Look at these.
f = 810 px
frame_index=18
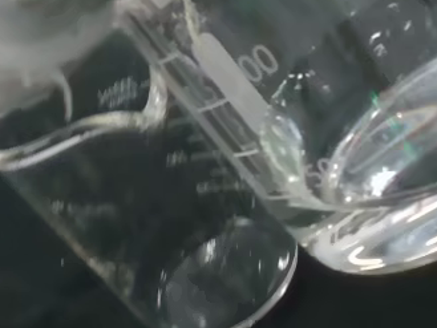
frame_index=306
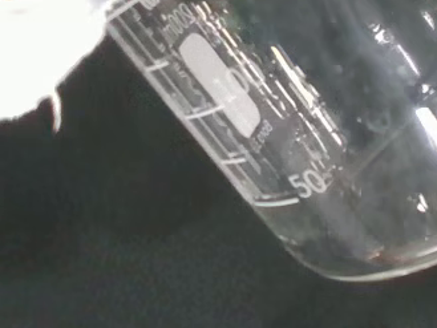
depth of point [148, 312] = 28.5 cm
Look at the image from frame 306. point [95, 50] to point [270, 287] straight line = 10.6 cm
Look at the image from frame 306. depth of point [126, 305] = 28.2 cm
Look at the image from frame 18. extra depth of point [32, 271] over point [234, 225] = 6.8 cm
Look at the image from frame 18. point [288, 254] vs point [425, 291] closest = point [425, 291]
